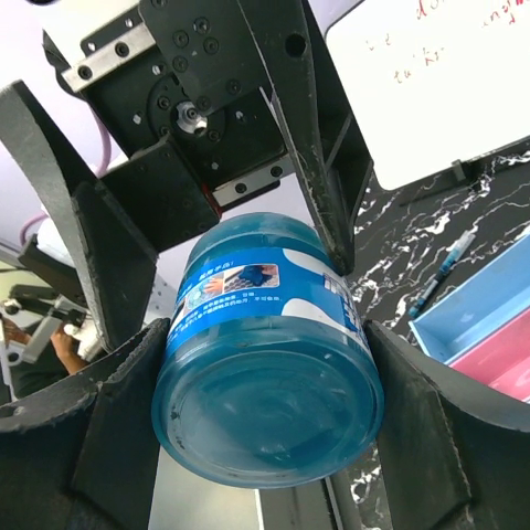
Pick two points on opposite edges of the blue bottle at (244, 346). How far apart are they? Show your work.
Physical size ≈ 5.7 cm
Opposite edges: (172, 329), (378, 380)
Size in the image = √((378 - 172)² + (380 - 329)²) = 212 px
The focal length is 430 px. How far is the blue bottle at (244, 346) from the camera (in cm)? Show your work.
Distance from the camera = focal length × physical size / size in the image = 430 × 5.7 / 212 = 11.6 cm
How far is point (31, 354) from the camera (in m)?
0.964
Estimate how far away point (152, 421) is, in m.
0.110
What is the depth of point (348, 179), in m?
0.180
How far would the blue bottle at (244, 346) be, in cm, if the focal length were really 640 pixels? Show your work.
Distance from the camera = focal length × physical size / size in the image = 640 × 5.7 / 212 = 17.2 cm
